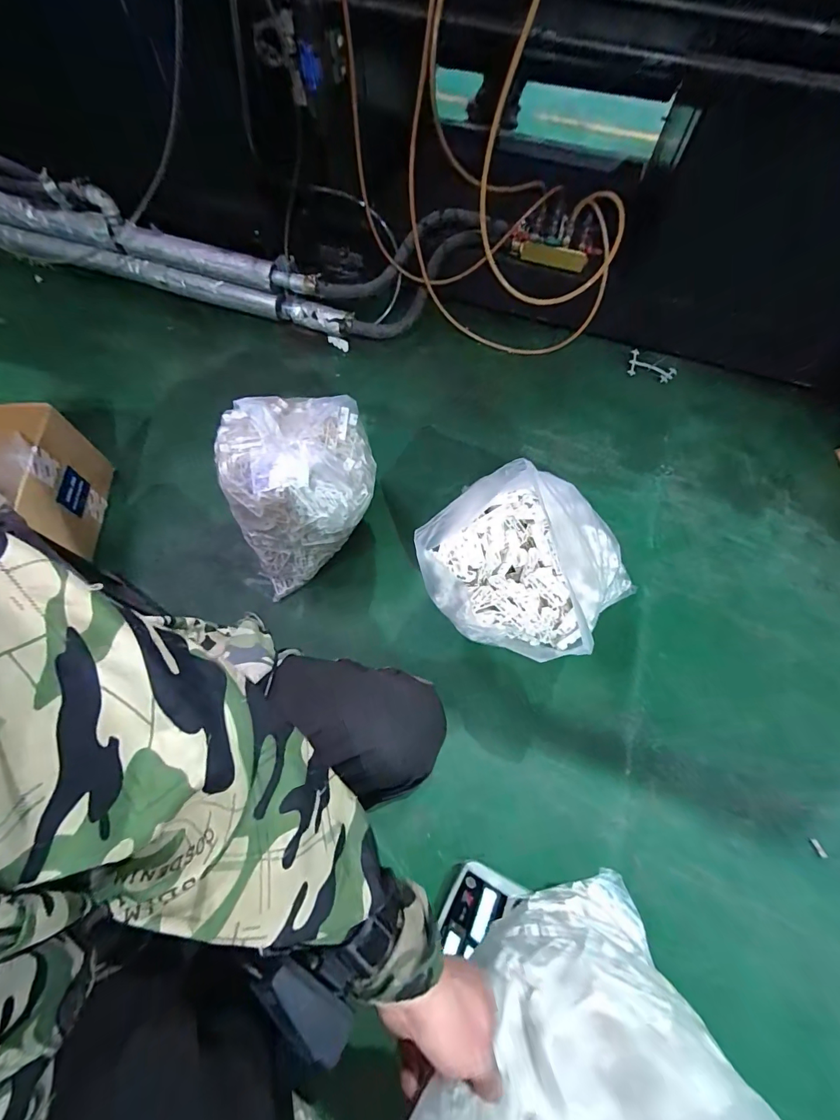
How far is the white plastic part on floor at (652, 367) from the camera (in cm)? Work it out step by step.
Edge pixels: (627, 359), (672, 380)
Actual size ≈ 14.6 cm
Apparent size = √((672 − 627)² + (380 − 359)²) = 50 px
Focal length ≈ 420 px
Depth = focal length × actual size ÷ apparent size = 420 × 14.6 ÷ 50 = 122.6 cm
